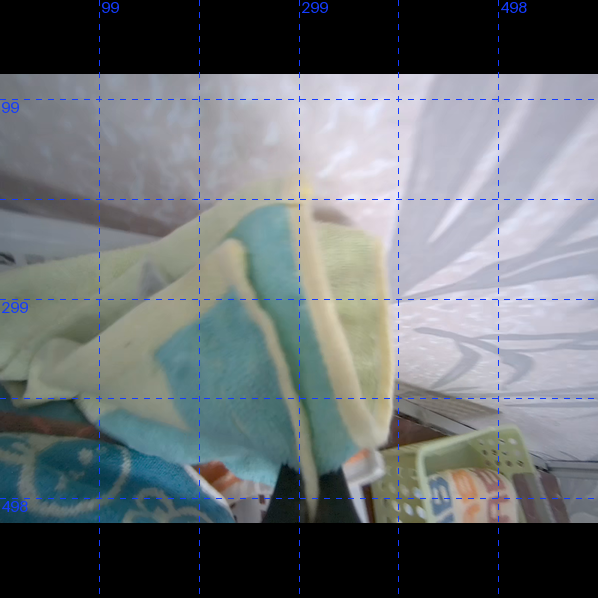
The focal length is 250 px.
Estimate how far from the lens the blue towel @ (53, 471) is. About 12.8 cm.
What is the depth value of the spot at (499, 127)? About 11.1 cm.
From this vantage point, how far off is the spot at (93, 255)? About 14.2 cm.
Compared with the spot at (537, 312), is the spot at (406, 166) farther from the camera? No.
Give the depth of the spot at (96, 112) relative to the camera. About 13.8 cm.
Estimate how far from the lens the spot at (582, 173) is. About 11.9 cm.
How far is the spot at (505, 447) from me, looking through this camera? About 39.1 cm.
